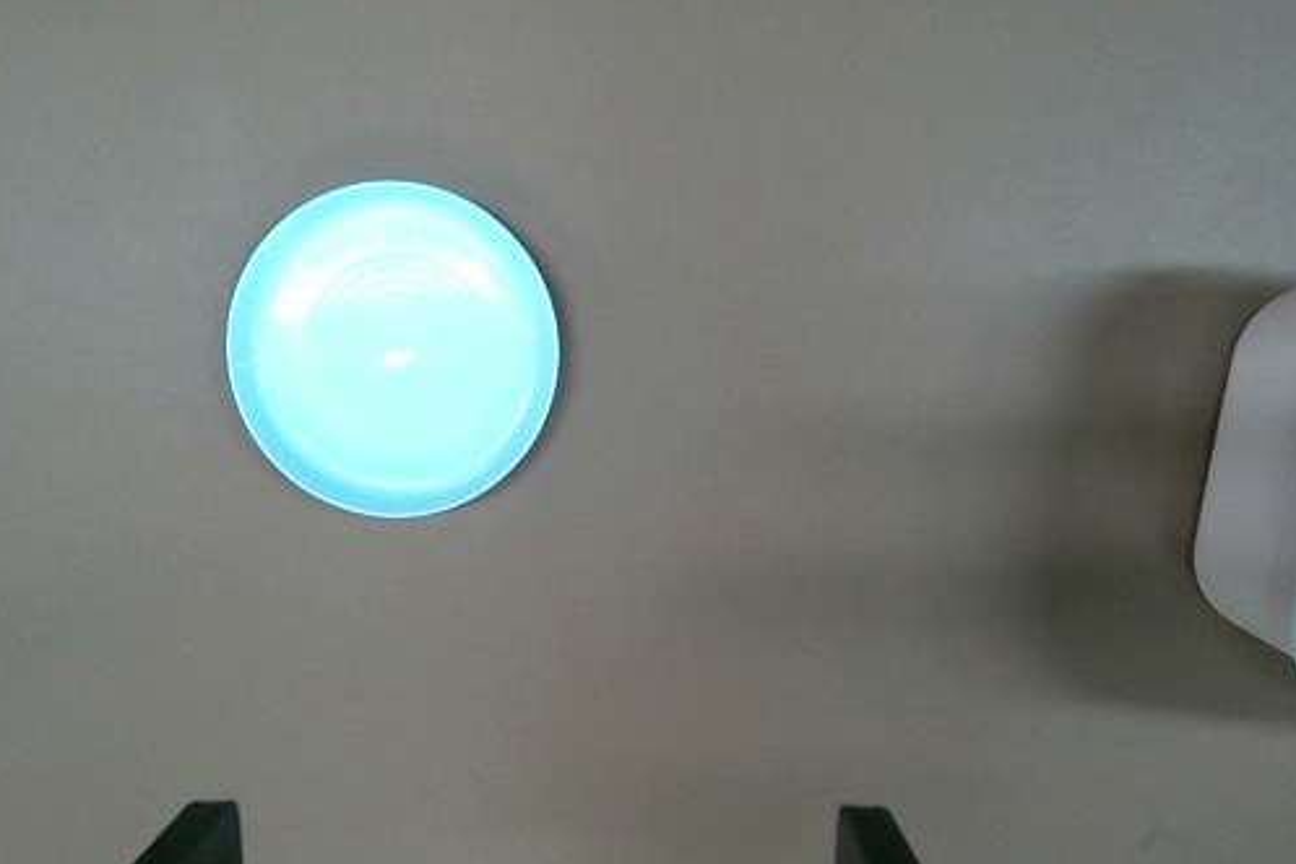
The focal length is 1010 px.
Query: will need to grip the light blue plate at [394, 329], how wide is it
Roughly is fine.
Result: About 19 cm.
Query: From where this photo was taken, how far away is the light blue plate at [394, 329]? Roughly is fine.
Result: About 57 cm.
